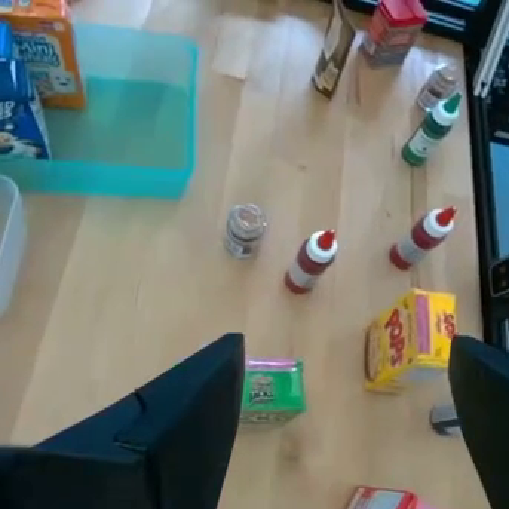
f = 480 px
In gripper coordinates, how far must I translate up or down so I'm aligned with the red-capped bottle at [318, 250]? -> 7.9 centimetres down.
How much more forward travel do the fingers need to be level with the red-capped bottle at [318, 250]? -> Roughly 33.5 centimetres.
